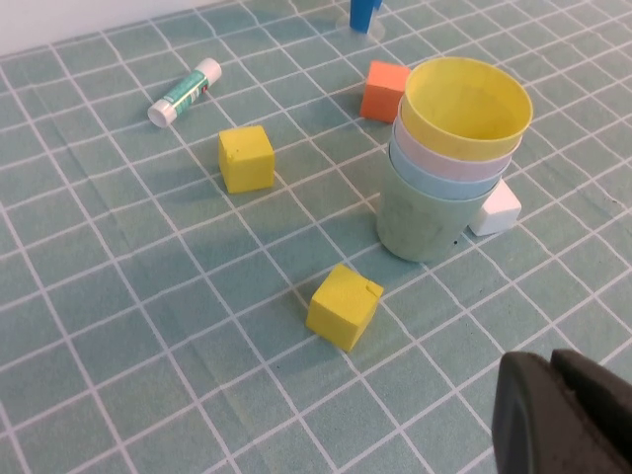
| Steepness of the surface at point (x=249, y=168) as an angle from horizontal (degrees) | 89 deg |
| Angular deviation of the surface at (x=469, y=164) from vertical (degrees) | 2 deg |
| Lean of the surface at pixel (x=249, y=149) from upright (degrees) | 87 deg |
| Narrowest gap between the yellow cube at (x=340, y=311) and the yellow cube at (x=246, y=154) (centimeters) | 10.5 centimetres |
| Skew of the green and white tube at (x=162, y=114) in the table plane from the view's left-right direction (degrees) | 60 deg |
